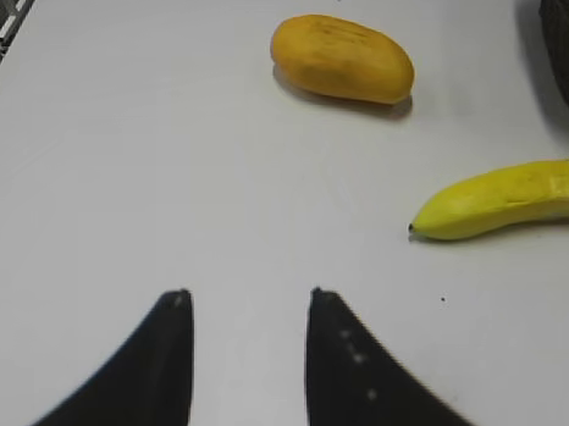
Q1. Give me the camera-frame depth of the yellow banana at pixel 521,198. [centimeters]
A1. around 35.1 centimeters

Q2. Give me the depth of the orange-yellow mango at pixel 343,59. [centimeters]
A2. around 41.4 centimeters

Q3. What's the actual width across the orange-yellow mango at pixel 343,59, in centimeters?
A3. around 5.6 centimeters

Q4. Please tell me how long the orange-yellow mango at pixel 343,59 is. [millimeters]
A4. around 103 millimeters

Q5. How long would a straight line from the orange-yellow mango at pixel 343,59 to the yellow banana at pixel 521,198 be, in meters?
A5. around 0.145 meters

